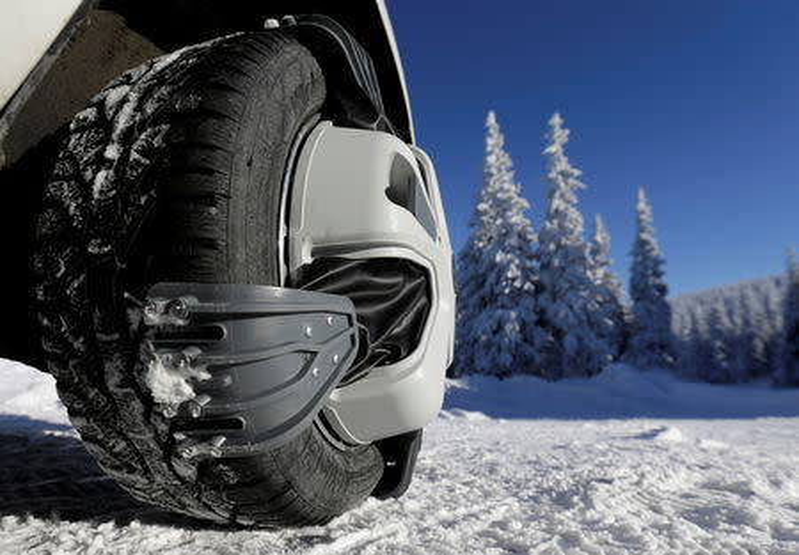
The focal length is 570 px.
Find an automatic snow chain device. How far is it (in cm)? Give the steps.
Position in the image: (315, 328)
Endpoints: (251, 453), (371, 66)
Span in the image = sqrt((371 - 251)^2 + (453 - 66)^2) = 405 px
Actual span ≈ 56.7 cm
Distance = focal length * actual span / span in the image = 570 * 56.7 / 405 = 79.8 cm
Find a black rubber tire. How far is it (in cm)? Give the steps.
Position in the image: (190, 227)
Endpoints: (169, 57), (194, 515)
Span in the image = sqrt((194 - 169)^2 + (515 - 57)^2) = 459 px
Actual span ≈ 60.5 cm
Distance = focal length * actual span / span in the image = 570 * 60.5 / 459 = 75.1 cm
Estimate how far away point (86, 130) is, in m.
0.778
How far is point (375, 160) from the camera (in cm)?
82.3
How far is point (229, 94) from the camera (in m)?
0.757
